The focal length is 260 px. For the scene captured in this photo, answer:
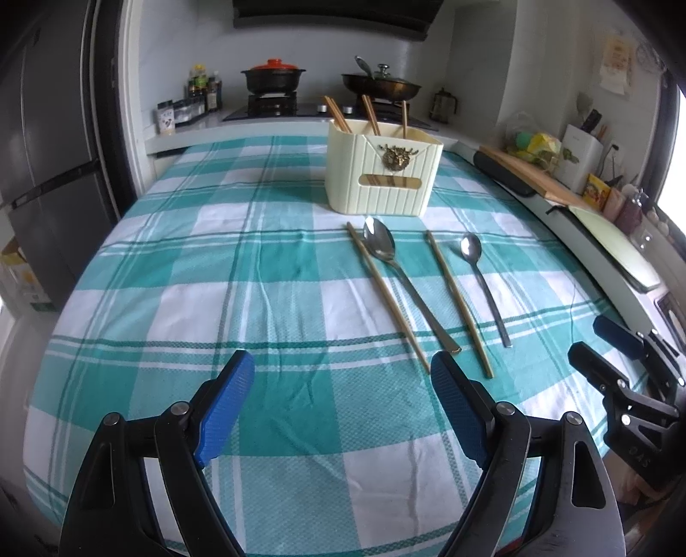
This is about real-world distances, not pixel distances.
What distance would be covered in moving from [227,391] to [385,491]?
5.37 inches

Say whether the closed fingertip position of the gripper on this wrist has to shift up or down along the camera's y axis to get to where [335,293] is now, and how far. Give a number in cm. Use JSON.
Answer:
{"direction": "up", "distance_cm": 2.5}

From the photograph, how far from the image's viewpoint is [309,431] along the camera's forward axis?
0.17m

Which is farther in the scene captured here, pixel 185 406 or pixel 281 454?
pixel 281 454

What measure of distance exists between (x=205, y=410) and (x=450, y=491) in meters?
0.18

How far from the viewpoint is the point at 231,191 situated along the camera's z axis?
42.0 centimetres

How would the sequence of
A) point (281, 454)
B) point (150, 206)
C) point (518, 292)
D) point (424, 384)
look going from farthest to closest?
1. point (150, 206)
2. point (518, 292)
3. point (424, 384)
4. point (281, 454)

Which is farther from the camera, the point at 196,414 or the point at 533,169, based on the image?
the point at 533,169

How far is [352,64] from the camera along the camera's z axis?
0.95 metres

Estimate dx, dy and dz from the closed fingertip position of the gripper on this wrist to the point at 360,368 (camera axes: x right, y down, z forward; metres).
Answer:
(0.017, 0.036, 0.082)

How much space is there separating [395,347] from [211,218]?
314 mm

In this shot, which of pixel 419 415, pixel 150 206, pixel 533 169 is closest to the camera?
pixel 419 415

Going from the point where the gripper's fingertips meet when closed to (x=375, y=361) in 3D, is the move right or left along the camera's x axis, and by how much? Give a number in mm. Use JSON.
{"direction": "right", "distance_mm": 30}

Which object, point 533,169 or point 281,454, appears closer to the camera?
point 281,454

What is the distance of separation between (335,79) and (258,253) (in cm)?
118.2

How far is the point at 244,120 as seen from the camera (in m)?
0.69

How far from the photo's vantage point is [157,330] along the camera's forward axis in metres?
0.21

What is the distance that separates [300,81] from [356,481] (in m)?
1.40

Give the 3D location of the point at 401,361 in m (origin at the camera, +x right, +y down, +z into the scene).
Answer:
(0.053, 0.068, 0.219)

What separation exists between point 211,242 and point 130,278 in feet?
0.40

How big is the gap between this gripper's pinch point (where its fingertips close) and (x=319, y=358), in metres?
0.09

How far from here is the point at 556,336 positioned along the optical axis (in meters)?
0.25

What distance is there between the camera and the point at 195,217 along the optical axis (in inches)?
14.04

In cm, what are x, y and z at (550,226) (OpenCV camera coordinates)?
(46.8, -12.7, 44.5)

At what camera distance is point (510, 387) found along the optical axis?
20.1 cm

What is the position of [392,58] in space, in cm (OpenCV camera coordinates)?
(25.9, -111.5, 94.1)

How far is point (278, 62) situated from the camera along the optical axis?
71.6 centimetres
